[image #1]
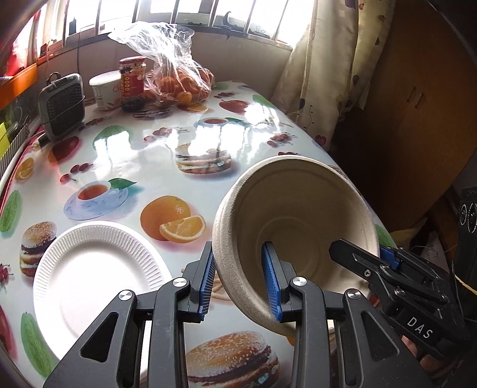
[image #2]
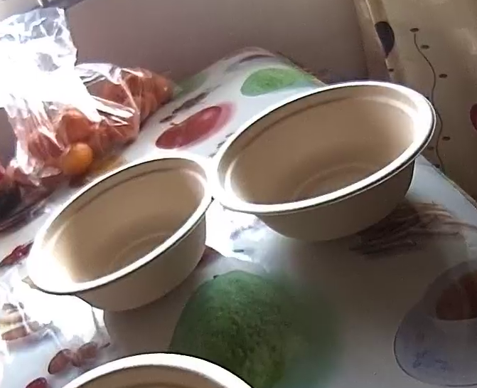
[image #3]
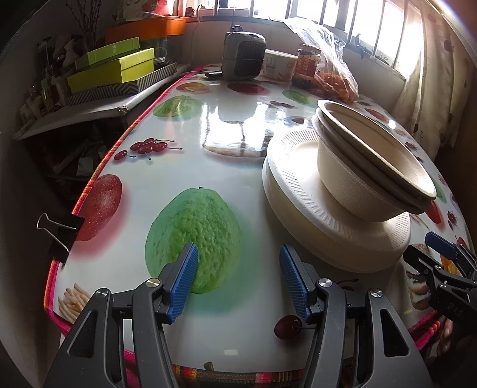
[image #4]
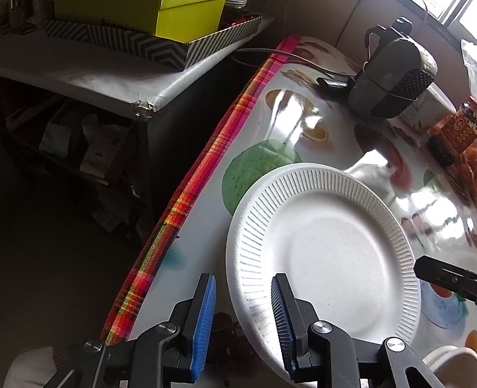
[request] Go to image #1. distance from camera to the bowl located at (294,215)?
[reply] 159mm
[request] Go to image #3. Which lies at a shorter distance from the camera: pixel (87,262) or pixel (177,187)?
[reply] pixel (87,262)
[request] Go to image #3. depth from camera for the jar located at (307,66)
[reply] 372mm
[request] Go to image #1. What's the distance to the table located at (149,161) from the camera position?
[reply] 264mm
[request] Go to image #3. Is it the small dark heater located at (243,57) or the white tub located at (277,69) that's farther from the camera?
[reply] the white tub
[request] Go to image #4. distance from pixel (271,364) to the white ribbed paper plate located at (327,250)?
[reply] 92mm
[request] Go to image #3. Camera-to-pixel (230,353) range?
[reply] 85mm
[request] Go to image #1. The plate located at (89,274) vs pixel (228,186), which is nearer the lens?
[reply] the plate located at (89,274)
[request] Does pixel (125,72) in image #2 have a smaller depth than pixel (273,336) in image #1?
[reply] no
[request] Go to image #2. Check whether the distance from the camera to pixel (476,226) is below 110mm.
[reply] no
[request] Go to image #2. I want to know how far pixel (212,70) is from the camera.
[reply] 642mm
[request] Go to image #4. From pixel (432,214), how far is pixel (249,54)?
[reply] 364mm
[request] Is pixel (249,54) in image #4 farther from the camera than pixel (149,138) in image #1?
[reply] yes
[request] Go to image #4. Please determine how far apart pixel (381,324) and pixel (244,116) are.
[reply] 216mm
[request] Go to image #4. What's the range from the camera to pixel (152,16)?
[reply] 212mm
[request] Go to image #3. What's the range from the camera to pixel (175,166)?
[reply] 179mm
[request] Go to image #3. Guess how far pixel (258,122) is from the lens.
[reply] 249mm
